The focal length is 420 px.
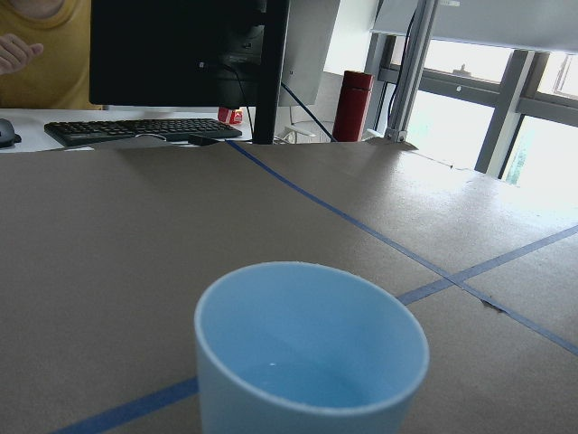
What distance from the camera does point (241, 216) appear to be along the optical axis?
16.58 inches

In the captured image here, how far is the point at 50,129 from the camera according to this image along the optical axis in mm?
860

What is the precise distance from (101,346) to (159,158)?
36.0 centimetres

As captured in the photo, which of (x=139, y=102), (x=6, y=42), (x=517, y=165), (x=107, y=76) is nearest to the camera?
(x=107, y=76)

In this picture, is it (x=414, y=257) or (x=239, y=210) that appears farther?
(x=239, y=210)

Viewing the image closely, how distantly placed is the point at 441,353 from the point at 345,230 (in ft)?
0.594

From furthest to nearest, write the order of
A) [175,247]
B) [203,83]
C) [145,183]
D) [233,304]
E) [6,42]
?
[6,42]
[203,83]
[145,183]
[175,247]
[233,304]

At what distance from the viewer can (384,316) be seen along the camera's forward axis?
164 millimetres

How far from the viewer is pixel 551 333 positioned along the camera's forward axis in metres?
0.310

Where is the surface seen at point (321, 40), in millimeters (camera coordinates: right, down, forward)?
(70, -375, 892)

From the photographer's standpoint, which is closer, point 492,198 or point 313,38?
point 492,198

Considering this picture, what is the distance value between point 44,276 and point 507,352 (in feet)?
1.040

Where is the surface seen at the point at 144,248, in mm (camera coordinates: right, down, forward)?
(-117, 26, 336)

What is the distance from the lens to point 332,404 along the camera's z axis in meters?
0.175

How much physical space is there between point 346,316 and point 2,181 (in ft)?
1.303

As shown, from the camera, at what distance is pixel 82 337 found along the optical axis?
234mm

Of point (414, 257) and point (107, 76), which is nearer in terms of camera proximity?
point (414, 257)

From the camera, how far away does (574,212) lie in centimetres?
61.3

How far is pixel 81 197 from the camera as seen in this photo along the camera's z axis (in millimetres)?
406

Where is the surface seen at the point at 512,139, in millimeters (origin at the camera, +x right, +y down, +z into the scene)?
(1098, -372, 2044)

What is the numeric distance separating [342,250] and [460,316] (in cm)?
11.5

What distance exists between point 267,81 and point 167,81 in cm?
16.6

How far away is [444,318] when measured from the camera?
0.307 m
